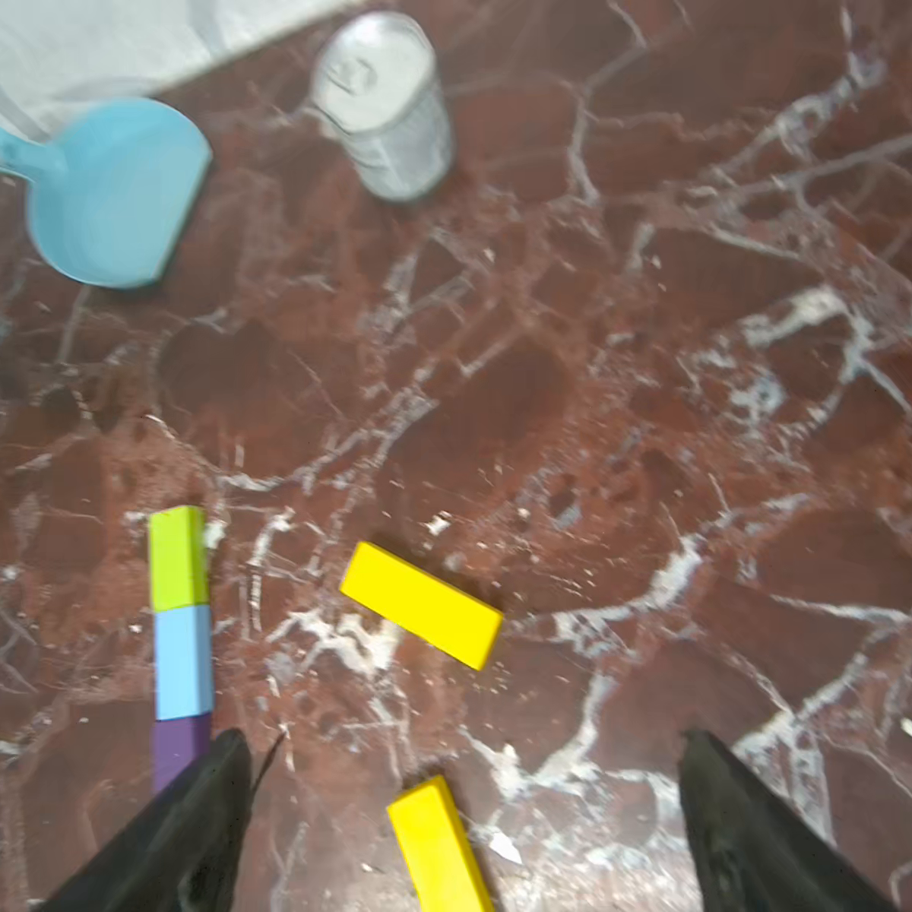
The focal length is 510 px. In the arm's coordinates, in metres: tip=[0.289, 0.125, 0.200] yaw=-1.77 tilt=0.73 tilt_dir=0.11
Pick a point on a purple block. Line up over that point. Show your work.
Purple block: at (181, 736)
Going straight down, the gripper lands at: (561, 641)
Offset right in the picture ≈ -0.222 m
Offset up in the picture ≈ -0.056 m
Picture right, in the arm's axes = (cos(yaw), sin(yaw)) = (cos(-1.77), sin(-1.77)) = (-0.198, -0.980)
Picture up, in the arm's axes = (-sin(yaw), cos(yaw)) = (0.980, -0.198)
Move = offset right × picture right + offset up × picture up = -0.222 × (-0.198, -0.980) + (-0.056) × (0.980, -0.198) = (-0.011, 0.229) m
New position = tip + move = (0.289, 0.125) + (-0.011, 0.229) = (0.278, 0.354) m
Length of the move = √((-0.011)² + 0.229²) = 0.229 m
Lined up already (within 0.02 m)? 0.229 ≥ 0.02, so no
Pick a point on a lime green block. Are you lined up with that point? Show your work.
Lime green block: at (175, 527)
Going straight down, the gripper lands at: (561, 641)
Offset right in the picture ≈ -0.243 m
Offset up in the picture ≈ 0.060 m
Picture right, in the arm's axes = (cos(yaw), sin(yaw)) = (cos(-1.77), sin(-1.77)) = (-0.198, -0.980)
Picture up, in the arm's axes = (-sin(yaw), cos(yaw)) = (0.980, -0.198)
Move = offset right × picture right + offset up × picture up = -0.243 × (-0.198, -0.980) + 0.060 × (0.980, -0.198) = (0.107, 0.226) m
New position = tip + move = (0.289, 0.125) + (0.107, 0.226) = (0.396, 0.351) m
Length of the move = √(0.107² + 0.226²) = 0.250 m
Lined up (within 0.02 m)? 0.250 ≥ 0.02, so no
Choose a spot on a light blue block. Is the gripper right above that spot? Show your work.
Light blue block: at (181, 628)
Going straight down, the gripper lands at: (561, 641)
Offset right in the picture ≈ -0.231 m
Offset up in the picture ≈ 0.001 m
Picture right, in the arm's axes = (cos(yaw), sin(yaw)) = (cos(-1.77), sin(-1.77)) = (-0.198, -0.980)
Picture up, in the arm's axes = (-sin(yaw), cos(yaw)) = (0.980, -0.198)
Move = offset right × picture right + offset up × picture up = -0.231 × (-0.198, -0.980) + 0.001 × (0.980, -0.198) = (0.047, 0.226) m
New position = tip + move = (0.289, 0.125) + (0.047, 0.226) = (0.336, 0.351) m
Length of the move = √(0.047² + 0.226²) = 0.231 m
Lined up (within 0.02 m)? 0.231 ≥ 0.02, so no
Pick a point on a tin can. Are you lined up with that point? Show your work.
Tin can: at (378, 90)
Going straight down, the gripper lands at: (561, 641)
Offset right in the picture ≈ -0.090 m
Offset up in the picture ≈ 0.295 m
Picture right, in the arm's axes = (cos(yaw), sin(yaw)) = (cos(-1.77), sin(-1.77)) = (-0.198, -0.980)
Picture up, in the arm's axes = (-sin(yaw), cos(yaw)) = (0.980, -0.198)
Move = offset right × picture right + offset up × picture up = -0.090 × (-0.198, -0.980) + 0.295 × (0.980, -0.198) = (0.307, 0.030) m
New position = tip + move = (0.289, 0.125) + (0.307, 0.030) = (0.596, 0.155) m
Length of the move = √(0.307² + 0.030²) = 0.308 m
Lined up (within 0.02 m)? 0.308 ≥ 0.02, so no
